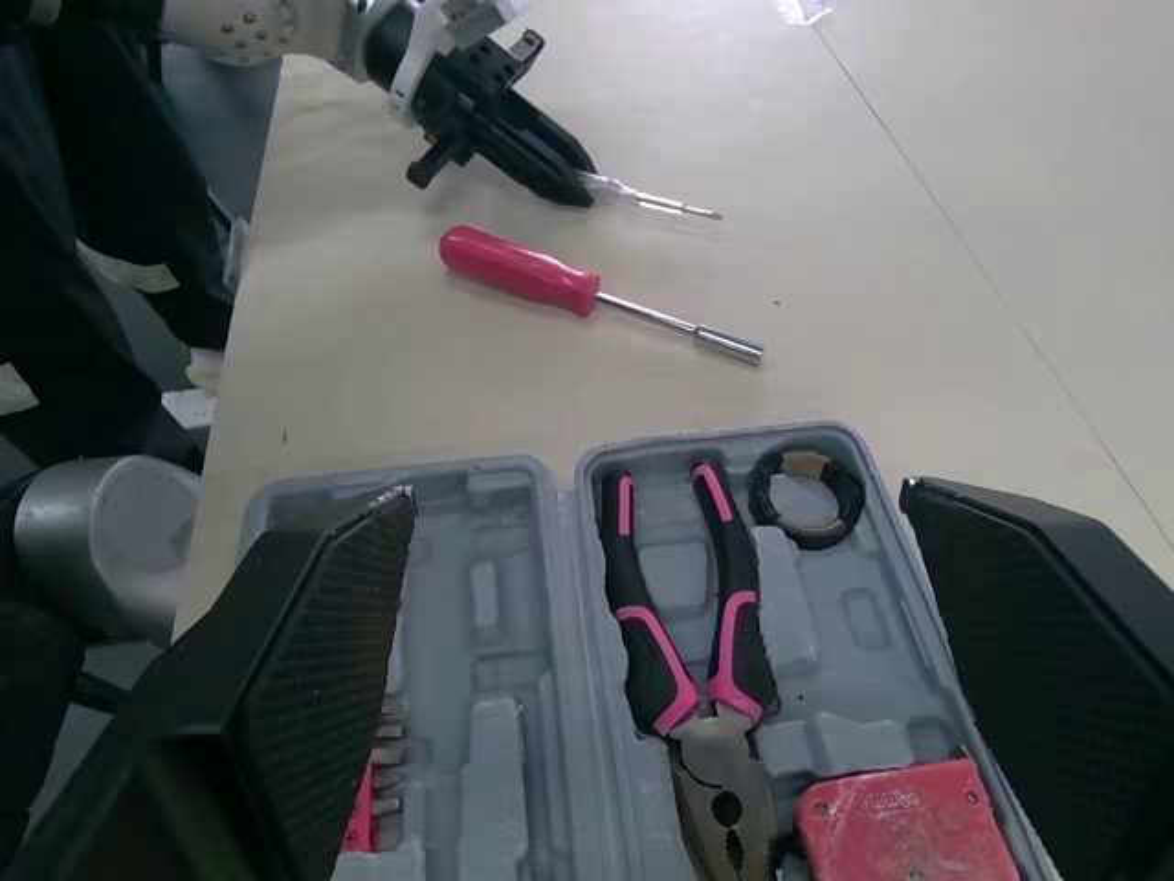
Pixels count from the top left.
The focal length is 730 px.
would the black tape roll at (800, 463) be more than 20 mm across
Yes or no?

Yes

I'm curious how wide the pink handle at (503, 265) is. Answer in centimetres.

2.4 cm

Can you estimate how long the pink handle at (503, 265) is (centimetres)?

8.6 cm

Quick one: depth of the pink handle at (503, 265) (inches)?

14.4 in

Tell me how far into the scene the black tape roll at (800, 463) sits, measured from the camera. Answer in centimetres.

30.0 cm

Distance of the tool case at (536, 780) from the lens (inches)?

9.0 in

